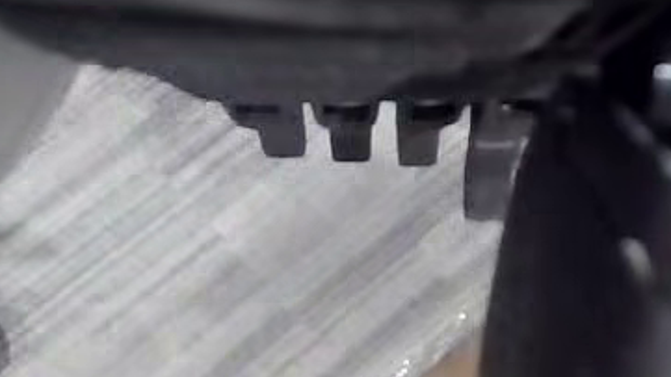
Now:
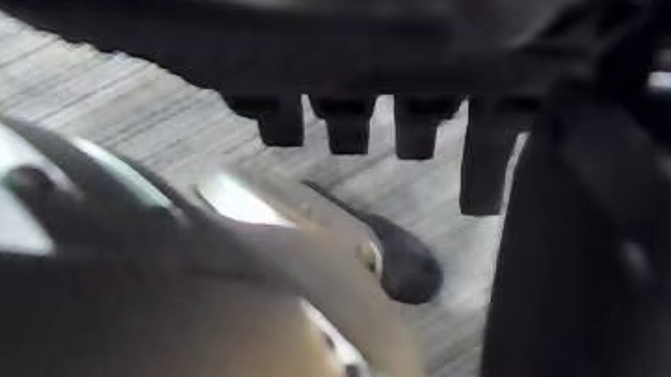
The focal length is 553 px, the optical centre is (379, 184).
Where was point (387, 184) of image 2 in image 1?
hidden
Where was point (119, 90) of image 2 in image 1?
hidden
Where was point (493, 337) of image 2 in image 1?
on the gripper
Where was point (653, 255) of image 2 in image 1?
on the gripper
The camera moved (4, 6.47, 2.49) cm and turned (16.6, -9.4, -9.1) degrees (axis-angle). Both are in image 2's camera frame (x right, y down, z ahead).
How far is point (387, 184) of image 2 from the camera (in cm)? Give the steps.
Same point in image 1: hidden, so can't triangulate
Estimated depth ≈ 61.6 cm
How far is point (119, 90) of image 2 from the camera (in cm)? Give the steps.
Same point in image 1: hidden, so can't triangulate
Estimated depth ≈ 58.0 cm
